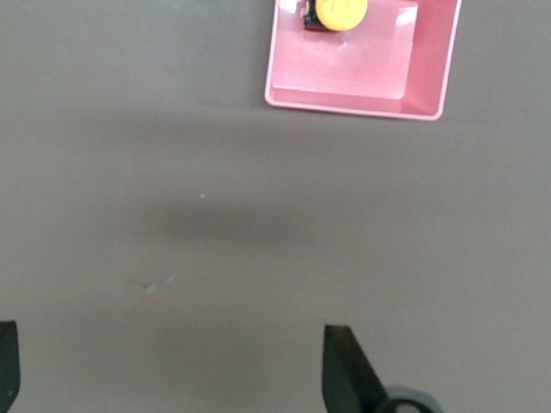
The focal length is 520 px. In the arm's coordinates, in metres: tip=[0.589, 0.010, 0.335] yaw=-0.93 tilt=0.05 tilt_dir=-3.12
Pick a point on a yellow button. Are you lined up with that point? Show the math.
Yellow button: at (342, 0)
Going straight down, the gripper lands at: (206, 155)
Gap right in the picture ≈ 0.107 m
Gap up in the picture ≈ 0.132 m
Picture right, in the arm's axes = (cos(yaw), sin(yaw)) = (cos(-0.93), sin(-0.93)) = (0.598, -0.802)
Picture up, in the arm's axes = (-sin(yaw), cos(yaw)) = (0.802, 0.598)
Move = gap right * picture right + gap up * picture up = 0.107 * (0.598, -0.802) + 0.132 * (0.802, 0.598) = (0.170, -0.007) m
Goal = tip + move = (0.589, 0.010) + (0.170, -0.007) = (0.759, 0.003) m
Length of the move = sqrt(0.170^2 + (-0.007)^2) = 0.170 m
Lined up (within 0.02 m)? 0.170 >= 0.02, so no
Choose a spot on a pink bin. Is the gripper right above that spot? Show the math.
Pink bin: at (384, 67)
Going straight down, the gripper lands at: (206, 155)
Gap right in the picture ≈ 0.166 m
Gap up in the picture ≈ 0.081 m
Picture right, in the arm's axes = (cos(yaw), sin(yaw)) = (cos(-0.93), sin(-0.93)) = (0.598, -0.802)
Picture up, in the arm's axes = (-sin(yaw), cos(yaw)) = (0.802, 0.598)
Move = gap right * picture right + gap up * picture up = 0.166 * (0.598, -0.802) + 0.081 * (0.802, 0.598) = (0.164, -0.085) m
Goal = tip + move = (0.589, 0.010) + (0.164, -0.085) = (0.753, -0.075) m
Length of the move = sqrt(0.164^2 + (-0.085)^2) = 0.185 m
Lined up (within 0.02 m)? 0.185 >= 0.02, so no
